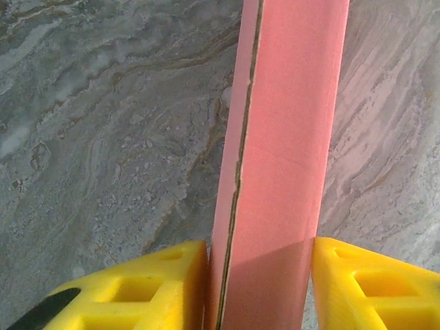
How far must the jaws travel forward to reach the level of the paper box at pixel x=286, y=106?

Roughly 7 millimeters ahead of the tips.

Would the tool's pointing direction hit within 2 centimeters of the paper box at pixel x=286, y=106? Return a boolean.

false

